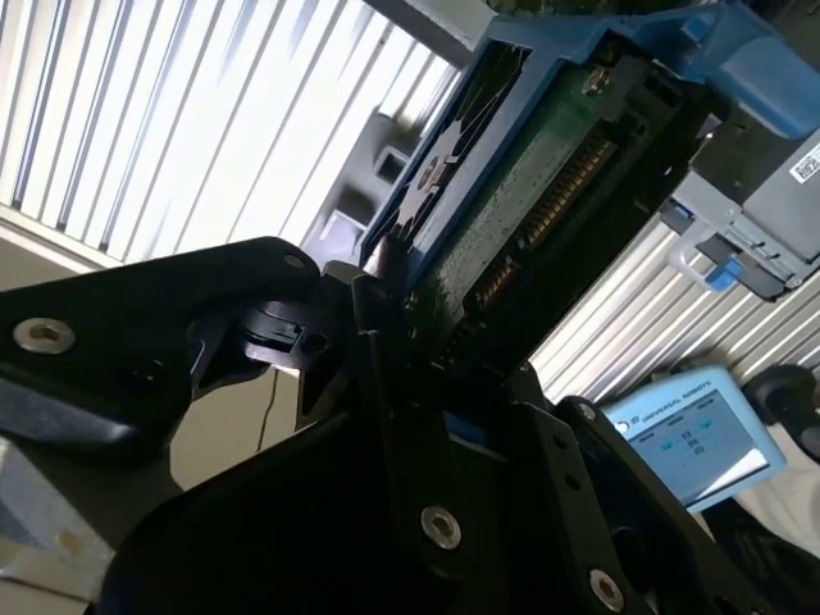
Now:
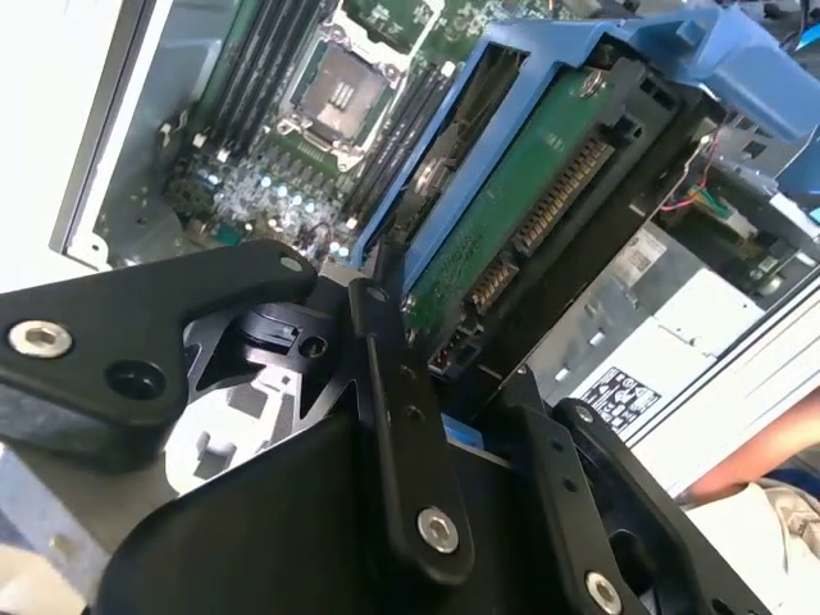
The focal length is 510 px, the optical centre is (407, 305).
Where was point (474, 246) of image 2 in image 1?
moved
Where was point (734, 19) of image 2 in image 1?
moved
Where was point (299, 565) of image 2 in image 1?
on the gripper
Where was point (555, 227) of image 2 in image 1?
moved
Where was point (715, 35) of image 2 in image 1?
moved
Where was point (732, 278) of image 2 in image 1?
out of view
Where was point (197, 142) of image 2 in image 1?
out of view
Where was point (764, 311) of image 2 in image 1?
out of view
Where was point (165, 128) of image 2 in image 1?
out of view
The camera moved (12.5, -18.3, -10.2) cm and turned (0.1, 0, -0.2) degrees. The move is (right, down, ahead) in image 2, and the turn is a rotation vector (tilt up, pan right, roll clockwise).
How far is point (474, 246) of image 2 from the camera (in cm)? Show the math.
In image 1: it moved, so can't triangulate
Depth ≈ 12.0 cm
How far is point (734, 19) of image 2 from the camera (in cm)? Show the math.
In image 1: it moved, so can't triangulate
Depth ≈ 7.8 cm
